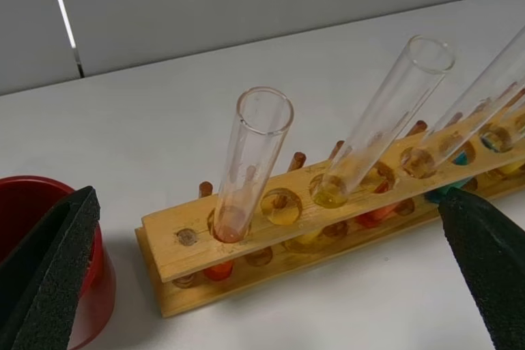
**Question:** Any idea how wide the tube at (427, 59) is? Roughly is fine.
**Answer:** 2 centimeters

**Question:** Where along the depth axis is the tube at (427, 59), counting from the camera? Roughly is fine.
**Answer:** 16 centimeters

